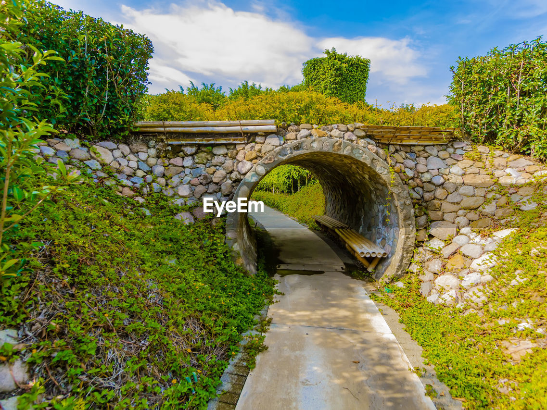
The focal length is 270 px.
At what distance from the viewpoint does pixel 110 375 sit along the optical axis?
2.22 metres

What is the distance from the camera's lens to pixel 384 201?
5.74 meters

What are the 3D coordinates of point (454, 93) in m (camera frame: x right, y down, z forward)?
(3.90, -2.40, 5.58)

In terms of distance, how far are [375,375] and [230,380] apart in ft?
5.28

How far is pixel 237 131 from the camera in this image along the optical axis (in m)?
5.09

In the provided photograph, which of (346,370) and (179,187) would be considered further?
(179,187)

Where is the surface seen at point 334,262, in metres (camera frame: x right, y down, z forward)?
(1.57, 1.45, 6.73)

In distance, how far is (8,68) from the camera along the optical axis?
1791 millimetres

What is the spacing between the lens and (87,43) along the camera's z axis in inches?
177

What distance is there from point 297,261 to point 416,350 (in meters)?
3.67

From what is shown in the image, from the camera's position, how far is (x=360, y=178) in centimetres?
627

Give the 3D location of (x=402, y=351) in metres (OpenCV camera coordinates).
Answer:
(1.65, 1.86, 3.33)

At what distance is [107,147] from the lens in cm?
489

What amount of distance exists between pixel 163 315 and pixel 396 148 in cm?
507

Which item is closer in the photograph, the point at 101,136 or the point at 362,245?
the point at 101,136

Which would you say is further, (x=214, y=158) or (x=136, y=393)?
(x=214, y=158)

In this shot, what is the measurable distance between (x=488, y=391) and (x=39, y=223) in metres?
4.89

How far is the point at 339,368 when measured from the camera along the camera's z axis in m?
3.05

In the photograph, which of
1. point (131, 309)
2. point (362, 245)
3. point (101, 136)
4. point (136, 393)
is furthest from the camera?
point (362, 245)

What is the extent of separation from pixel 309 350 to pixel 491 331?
231 centimetres

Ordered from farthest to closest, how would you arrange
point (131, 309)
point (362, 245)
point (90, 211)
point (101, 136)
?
point (362, 245), point (101, 136), point (90, 211), point (131, 309)

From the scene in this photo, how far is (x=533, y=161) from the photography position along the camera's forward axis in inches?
184

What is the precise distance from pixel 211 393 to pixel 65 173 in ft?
7.85
